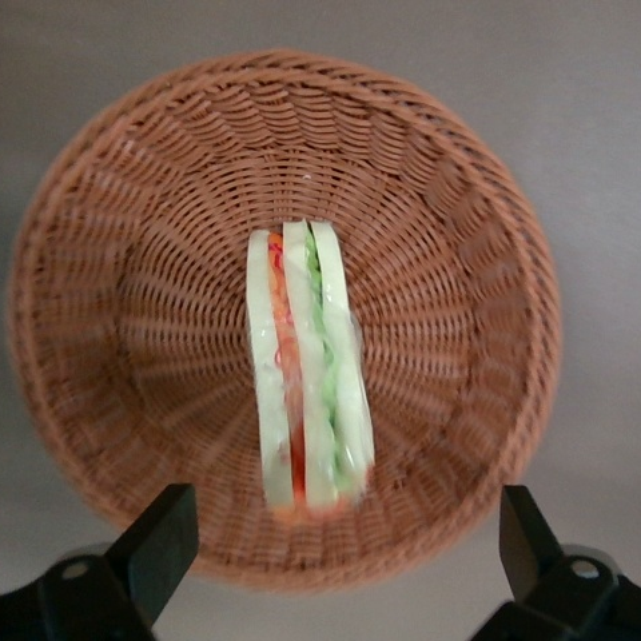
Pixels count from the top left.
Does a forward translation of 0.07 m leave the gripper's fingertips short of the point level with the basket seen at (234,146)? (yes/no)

Yes.

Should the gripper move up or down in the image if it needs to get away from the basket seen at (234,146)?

down

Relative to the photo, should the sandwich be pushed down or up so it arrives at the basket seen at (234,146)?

up

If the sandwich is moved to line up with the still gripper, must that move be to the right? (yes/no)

Yes.

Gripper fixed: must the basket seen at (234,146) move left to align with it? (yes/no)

No.

